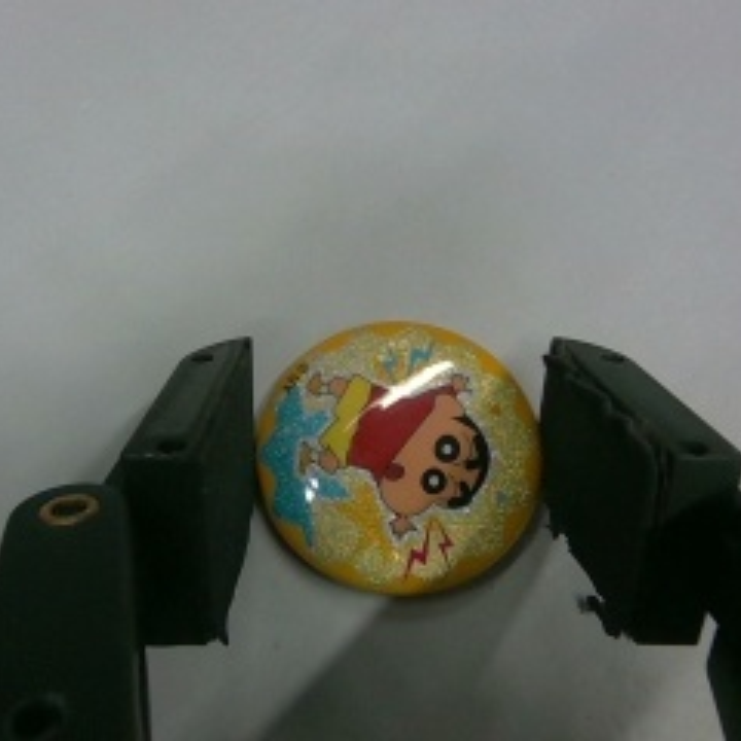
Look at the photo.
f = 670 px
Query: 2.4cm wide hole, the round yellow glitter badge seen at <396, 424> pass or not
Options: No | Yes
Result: No
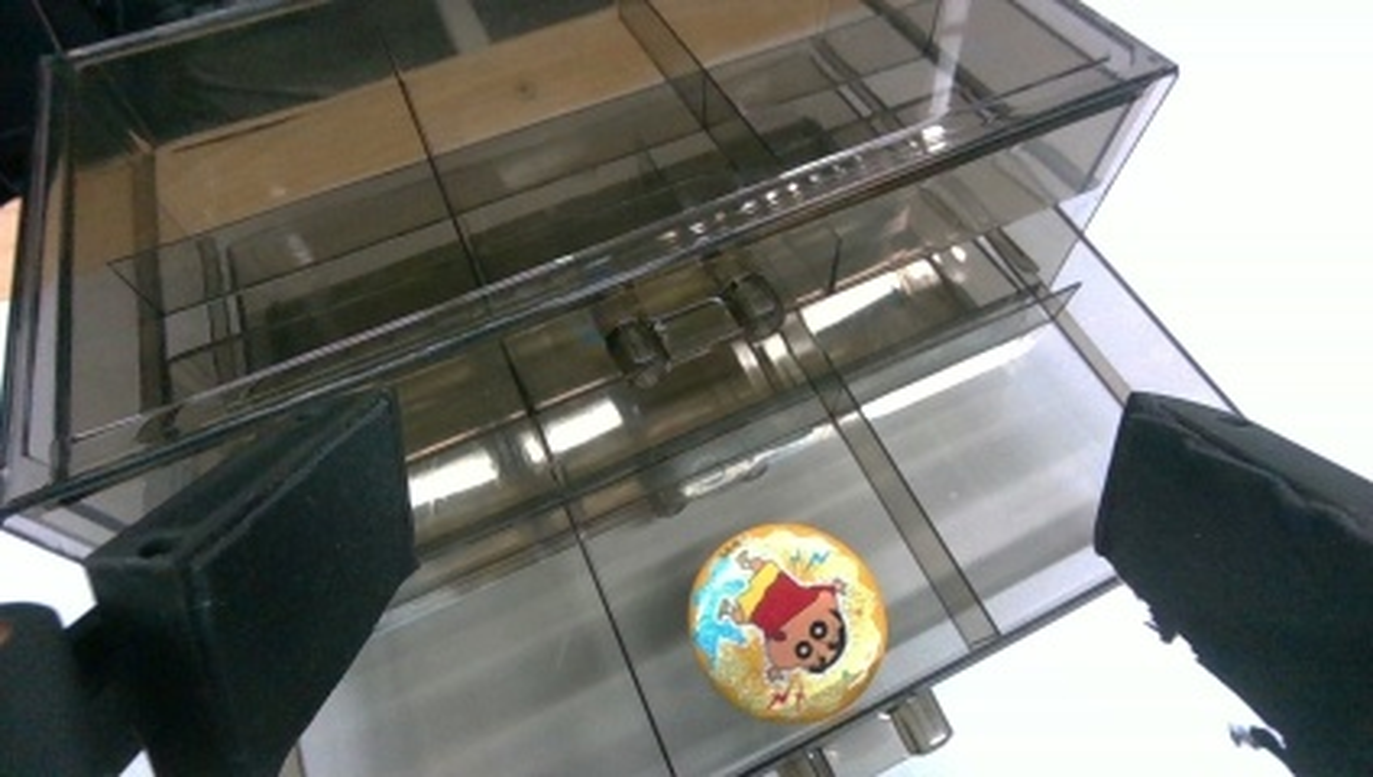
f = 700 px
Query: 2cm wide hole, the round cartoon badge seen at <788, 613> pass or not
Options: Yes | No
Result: No
